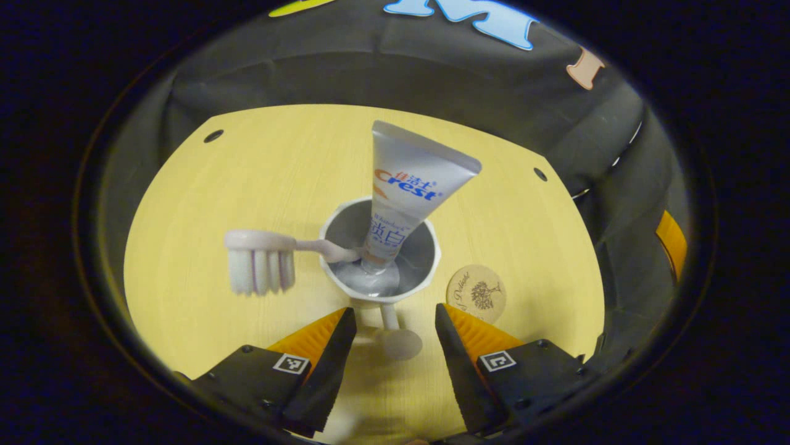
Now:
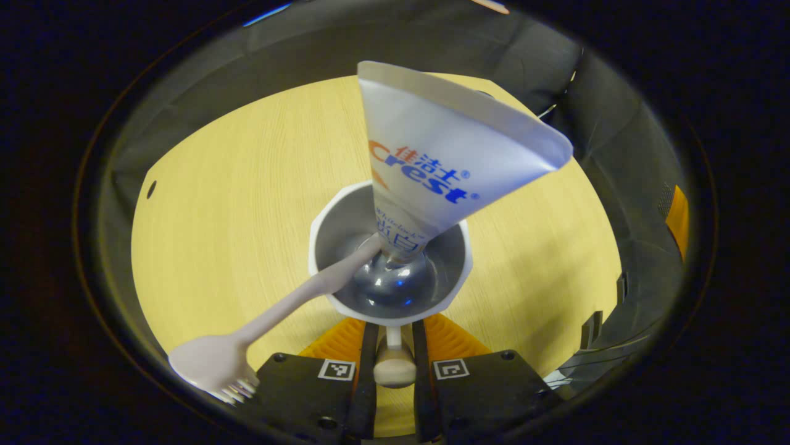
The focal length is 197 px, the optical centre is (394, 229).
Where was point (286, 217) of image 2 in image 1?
hidden
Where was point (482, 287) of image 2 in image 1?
[525, 322]
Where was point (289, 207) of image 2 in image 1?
hidden
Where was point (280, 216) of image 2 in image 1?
hidden
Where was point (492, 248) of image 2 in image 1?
[535, 294]
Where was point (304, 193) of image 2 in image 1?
hidden
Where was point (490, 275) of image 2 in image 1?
[530, 314]
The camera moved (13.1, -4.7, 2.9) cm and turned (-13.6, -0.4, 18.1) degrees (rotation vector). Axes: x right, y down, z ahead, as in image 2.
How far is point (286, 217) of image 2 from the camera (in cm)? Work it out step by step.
Same point in image 1: hidden, so can't triangulate
Depth ~ 21.4 cm
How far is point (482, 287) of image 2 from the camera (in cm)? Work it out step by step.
Same point in image 1: (525, 322)
Lens distortion: too large to triangulate
Depth ~ 22.6 cm
